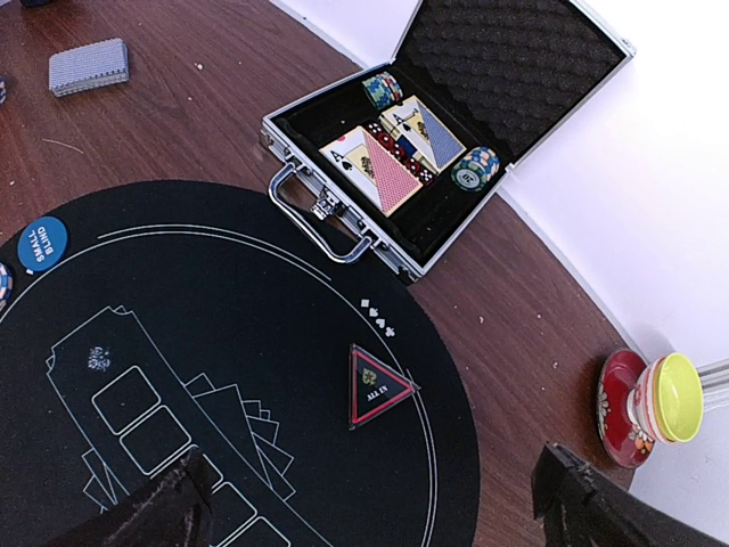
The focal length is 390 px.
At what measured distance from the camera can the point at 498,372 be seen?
35.9 centimetres

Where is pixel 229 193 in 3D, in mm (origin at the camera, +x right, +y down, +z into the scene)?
(-124, -68, 321)

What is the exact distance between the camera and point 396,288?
0.348m

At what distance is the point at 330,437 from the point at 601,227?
1.314 feet

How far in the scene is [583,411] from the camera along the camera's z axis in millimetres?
383

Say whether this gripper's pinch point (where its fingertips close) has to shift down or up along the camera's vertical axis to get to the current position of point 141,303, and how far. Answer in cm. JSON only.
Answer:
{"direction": "up", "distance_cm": 2.9}

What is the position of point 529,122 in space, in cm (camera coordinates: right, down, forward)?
(17.7, -16.4, 38.4)

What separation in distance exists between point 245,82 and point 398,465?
41.1cm

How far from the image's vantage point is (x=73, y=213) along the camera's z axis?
25.7cm

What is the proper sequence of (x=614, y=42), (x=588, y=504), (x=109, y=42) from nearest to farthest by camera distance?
(x=588, y=504), (x=614, y=42), (x=109, y=42)

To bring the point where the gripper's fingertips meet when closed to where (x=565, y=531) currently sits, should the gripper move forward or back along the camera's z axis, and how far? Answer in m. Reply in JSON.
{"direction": "back", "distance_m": 0.018}

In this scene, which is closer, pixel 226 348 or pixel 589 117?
pixel 226 348

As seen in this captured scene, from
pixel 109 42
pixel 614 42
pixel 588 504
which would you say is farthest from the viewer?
pixel 109 42

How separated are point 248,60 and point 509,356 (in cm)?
44.0

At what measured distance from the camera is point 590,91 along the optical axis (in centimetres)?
30.3

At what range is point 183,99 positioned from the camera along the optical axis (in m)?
0.343

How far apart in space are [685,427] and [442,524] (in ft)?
1.159

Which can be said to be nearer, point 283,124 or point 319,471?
point 319,471

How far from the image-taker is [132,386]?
0.767 ft

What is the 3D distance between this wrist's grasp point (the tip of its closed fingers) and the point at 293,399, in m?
0.199

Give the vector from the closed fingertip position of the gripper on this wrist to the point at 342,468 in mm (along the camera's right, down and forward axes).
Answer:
(-23, 97, 177)

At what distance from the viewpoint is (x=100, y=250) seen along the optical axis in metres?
0.258

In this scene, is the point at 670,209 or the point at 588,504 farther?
the point at 670,209

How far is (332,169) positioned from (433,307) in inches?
6.17

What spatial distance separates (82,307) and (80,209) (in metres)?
0.087

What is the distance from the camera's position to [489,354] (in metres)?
0.362

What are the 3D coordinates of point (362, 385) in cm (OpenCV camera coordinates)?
(-0.6, 9.2, 30.1)
